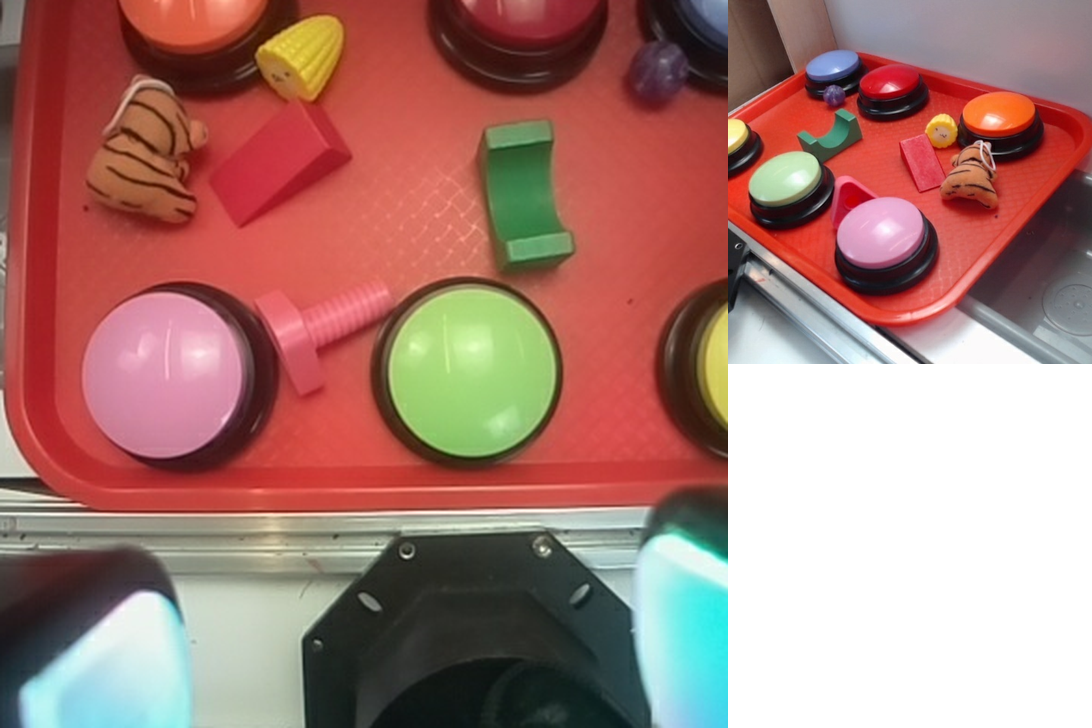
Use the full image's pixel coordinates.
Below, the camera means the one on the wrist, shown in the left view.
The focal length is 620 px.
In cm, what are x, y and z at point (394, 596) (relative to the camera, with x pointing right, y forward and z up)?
(1.3, 27.1, -10.4)

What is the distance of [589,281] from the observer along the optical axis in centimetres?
28.4

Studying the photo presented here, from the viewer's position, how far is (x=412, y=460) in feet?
0.955

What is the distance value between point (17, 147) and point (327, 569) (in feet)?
0.824

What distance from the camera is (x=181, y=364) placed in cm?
26.7

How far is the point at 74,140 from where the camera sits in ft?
1.013

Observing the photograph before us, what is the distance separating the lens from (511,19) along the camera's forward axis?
0.862 ft

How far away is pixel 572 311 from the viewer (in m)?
0.284

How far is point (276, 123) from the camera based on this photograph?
283 mm

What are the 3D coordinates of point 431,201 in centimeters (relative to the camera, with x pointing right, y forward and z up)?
(3.2, 29.3, 7.8)

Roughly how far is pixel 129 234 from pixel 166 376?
83mm

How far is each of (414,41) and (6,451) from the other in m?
0.290

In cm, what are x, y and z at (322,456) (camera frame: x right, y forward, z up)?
(-2.0, 29.4, -4.4)

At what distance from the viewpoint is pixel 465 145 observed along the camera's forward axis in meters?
0.293

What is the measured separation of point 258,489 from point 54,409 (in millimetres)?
110

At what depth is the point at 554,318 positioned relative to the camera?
28.5 centimetres

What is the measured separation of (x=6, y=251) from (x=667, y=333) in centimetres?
31.2

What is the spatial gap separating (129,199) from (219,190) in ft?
0.135
